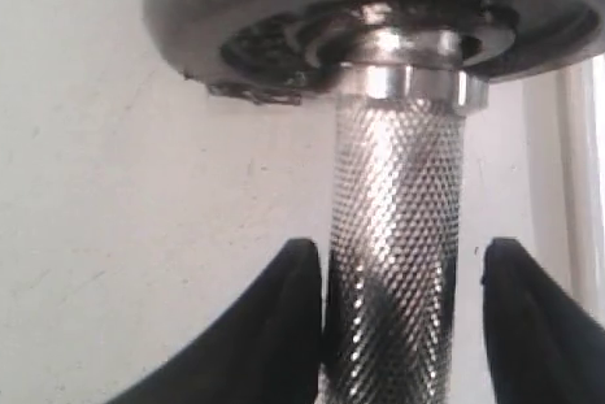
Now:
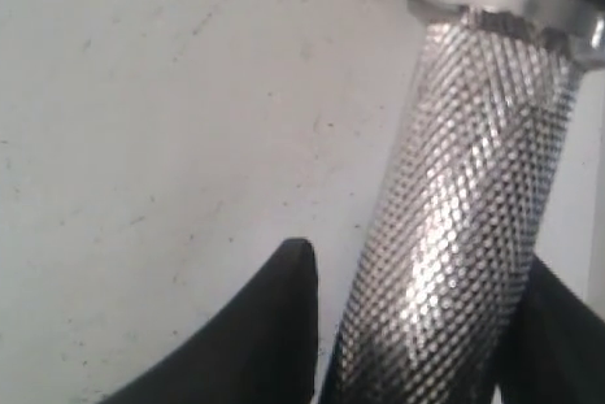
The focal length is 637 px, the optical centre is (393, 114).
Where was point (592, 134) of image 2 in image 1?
[513, 120]
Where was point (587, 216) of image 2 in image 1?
[521, 195]
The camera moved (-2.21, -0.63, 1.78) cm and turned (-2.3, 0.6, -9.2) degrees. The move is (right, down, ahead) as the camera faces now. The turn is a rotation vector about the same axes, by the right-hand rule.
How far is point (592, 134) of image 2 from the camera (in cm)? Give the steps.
Same point in image 1: (513, 120)
Lens distortion: small
Without the rotation = (513, 120) rotated by (2.3, -0.6, 9.2) degrees = (506, 113)
Disparity in x = 506 − 592 = -86 px
Pixels from centre = 506 − 393 = 113 px
Depth = (focal length × move right − pixels from centre × move ahead) ÷ disparity = (637 × (-2.21) − 113 × 1.78) ÷ (-86) = (-1407.77 − 201.14) ÷ (-86) = -1608.91 ÷ (-86) = 18.7 cm
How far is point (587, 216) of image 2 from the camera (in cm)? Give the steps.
Same point in image 1: (521, 195)
Lens distortion: small
Without the rotation = (521, 195) rotated by (2.3, -0.6, 9.2) degrees = (501, 188)
Disparity in x = 501 − 587 = -86 px
Pixels from centre = 501 − 393 = 108 px
Depth = (focal length × move right − pixels from centre × move ahead) ÷ disparity = (637 × (-2.21) − 108 × 1.78) ÷ (-86) = (-1407.77 − 192.24) ÷ (-86) = -1600.01 ÷ (-86) = 18.6 cm
